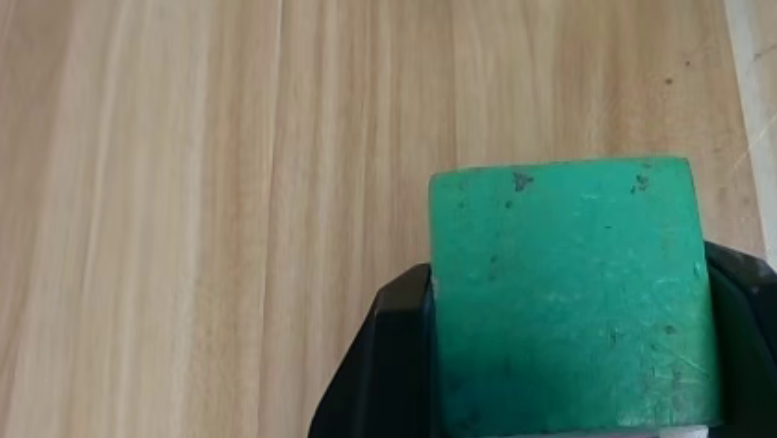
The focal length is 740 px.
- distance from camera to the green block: 0.104 metres
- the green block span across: 0.039 metres
